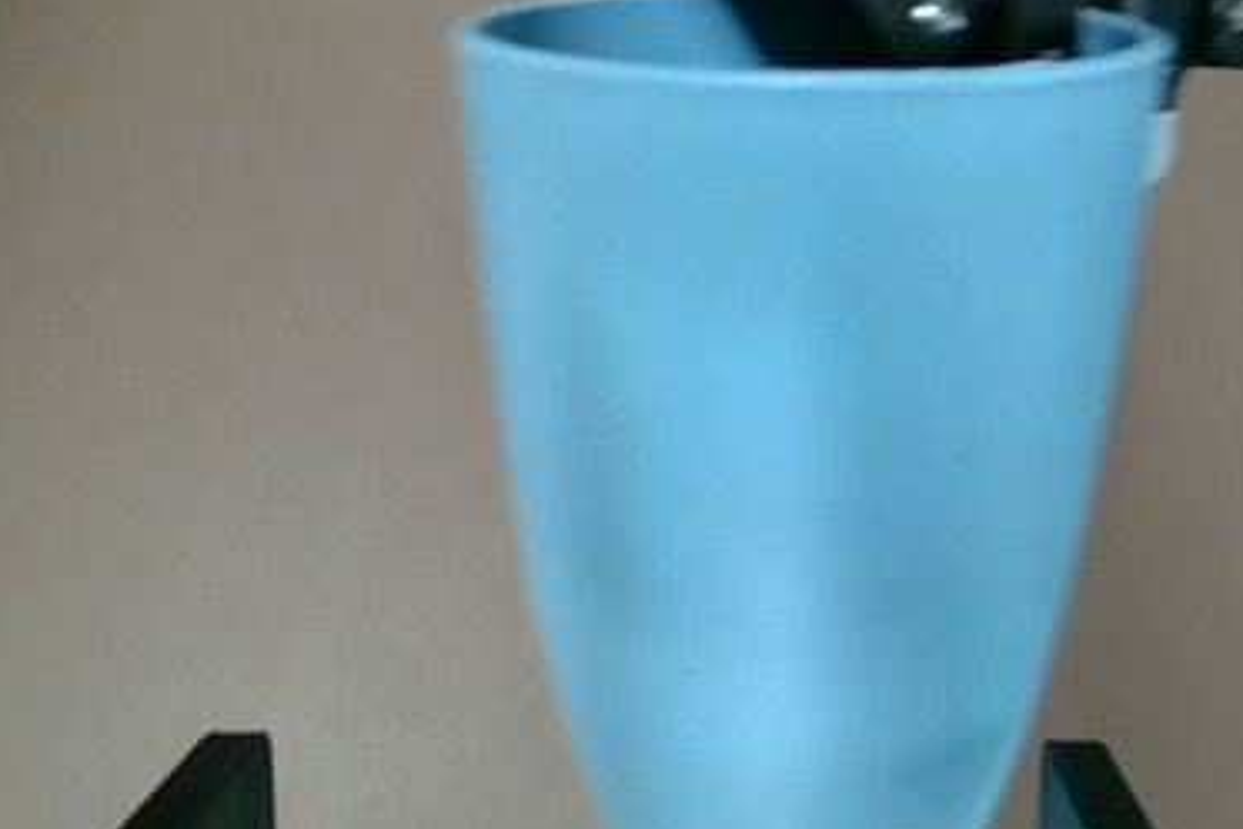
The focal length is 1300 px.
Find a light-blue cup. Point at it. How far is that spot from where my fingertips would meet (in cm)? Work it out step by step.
Where the fingertips would meet: pixel (660, 761), depth: about 16.4 cm
Light-blue cup: pixel (810, 305), depth: about 14.5 cm
Ahead = object depth - fingertip depth = 14.5 - 16.4 = -1.9 cm
Right of the fingertips: about 1.8 cm
Down from the fingertips: about -5.8 cm
Distance = sqrt(ahead^2 + right^2 + down^2) = sqrt((-1.9)^2 + 1.8^2 + (-5.8)^2) = 6.4 cm
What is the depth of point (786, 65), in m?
0.169
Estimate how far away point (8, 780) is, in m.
0.494
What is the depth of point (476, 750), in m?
0.517
